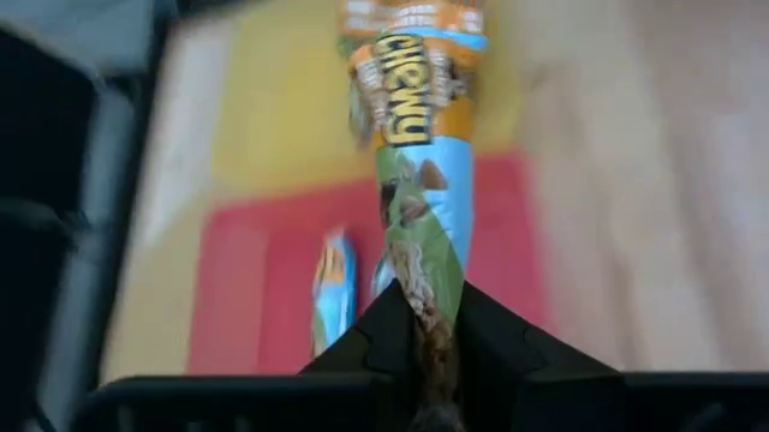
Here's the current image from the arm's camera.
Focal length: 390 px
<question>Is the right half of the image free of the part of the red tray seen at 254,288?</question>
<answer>yes</answer>
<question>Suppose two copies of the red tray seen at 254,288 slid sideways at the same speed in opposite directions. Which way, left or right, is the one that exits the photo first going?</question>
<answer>left</answer>
